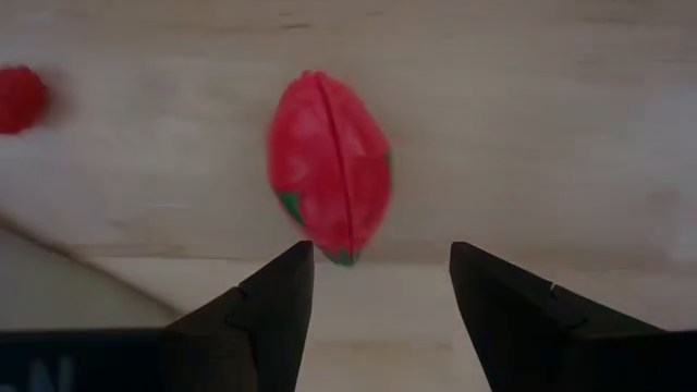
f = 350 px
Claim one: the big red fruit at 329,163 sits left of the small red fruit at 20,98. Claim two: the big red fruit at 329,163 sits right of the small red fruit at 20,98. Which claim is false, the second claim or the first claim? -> the first claim
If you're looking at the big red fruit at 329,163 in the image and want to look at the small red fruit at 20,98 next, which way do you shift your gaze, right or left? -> left
